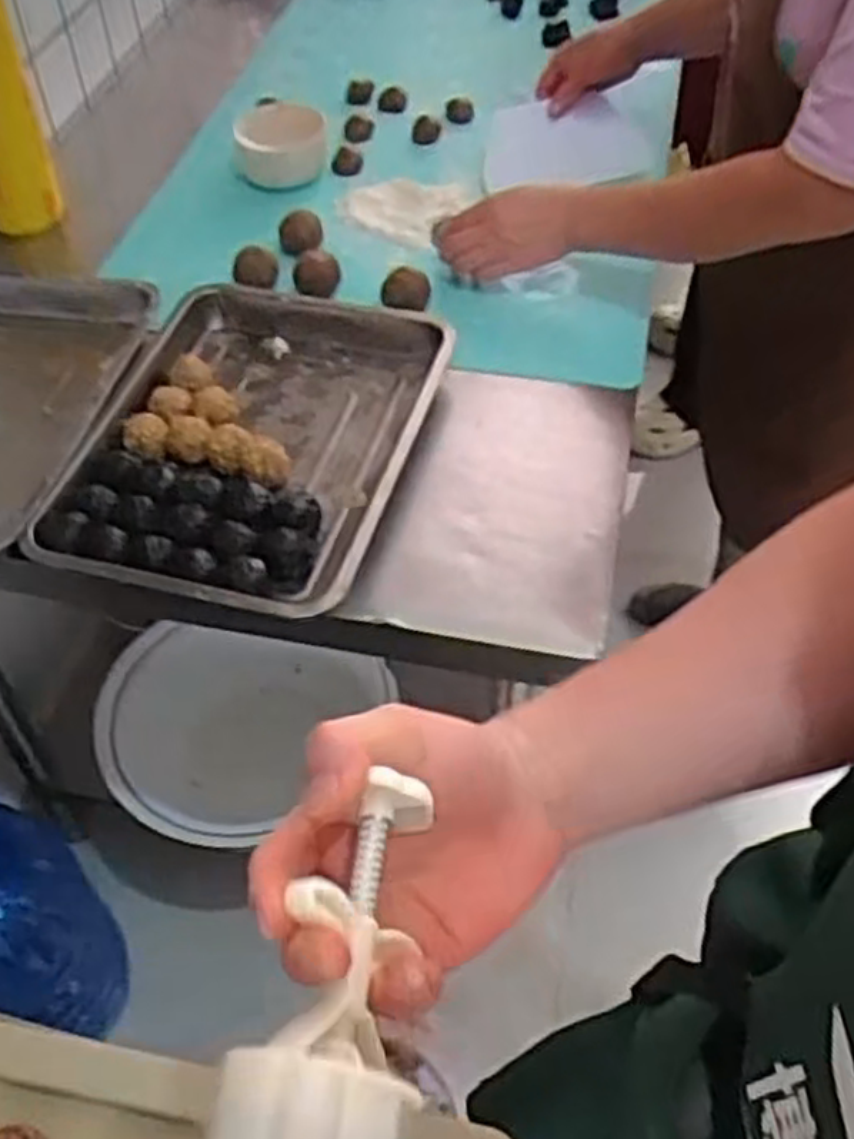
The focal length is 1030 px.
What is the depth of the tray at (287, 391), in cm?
88.8
